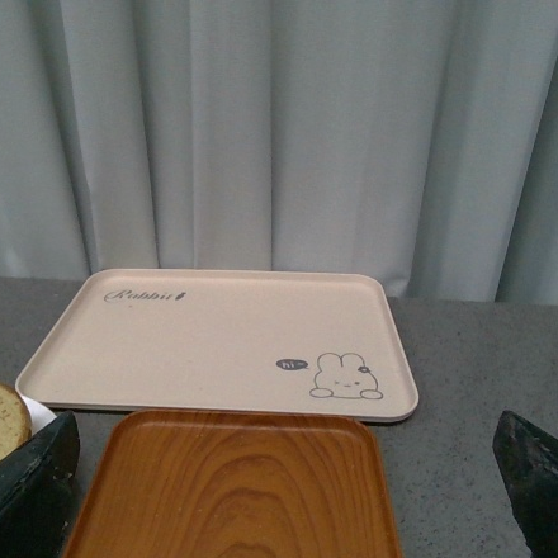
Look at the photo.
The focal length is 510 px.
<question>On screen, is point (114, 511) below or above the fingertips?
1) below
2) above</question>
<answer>1</answer>
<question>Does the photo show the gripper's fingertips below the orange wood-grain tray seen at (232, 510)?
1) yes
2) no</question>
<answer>2</answer>
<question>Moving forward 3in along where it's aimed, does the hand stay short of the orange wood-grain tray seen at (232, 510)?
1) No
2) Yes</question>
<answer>2</answer>
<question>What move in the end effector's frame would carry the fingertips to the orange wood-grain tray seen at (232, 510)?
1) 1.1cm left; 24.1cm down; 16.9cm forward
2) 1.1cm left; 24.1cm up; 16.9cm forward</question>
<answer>1</answer>
